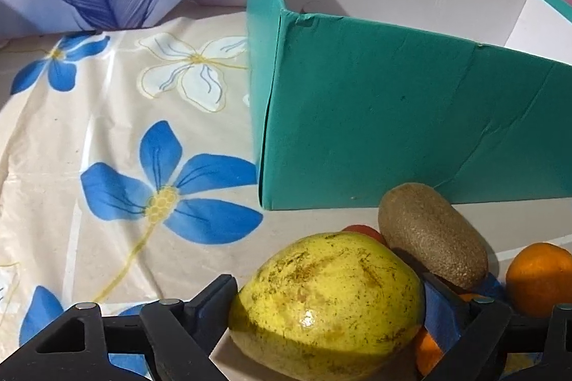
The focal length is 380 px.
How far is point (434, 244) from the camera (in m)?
0.16
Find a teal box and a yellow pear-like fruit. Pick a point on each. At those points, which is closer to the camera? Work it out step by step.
Teal box: pixel (426, 124), depth ≈ 16.5 cm
Yellow pear-like fruit: pixel (324, 318), depth ≈ 10.7 cm
Comparison: 10.7 < 16.5
Closer: yellow pear-like fruit
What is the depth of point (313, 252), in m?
0.12
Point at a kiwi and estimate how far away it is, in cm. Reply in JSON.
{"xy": [431, 241], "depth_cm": 16.3}
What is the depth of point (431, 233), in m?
0.16
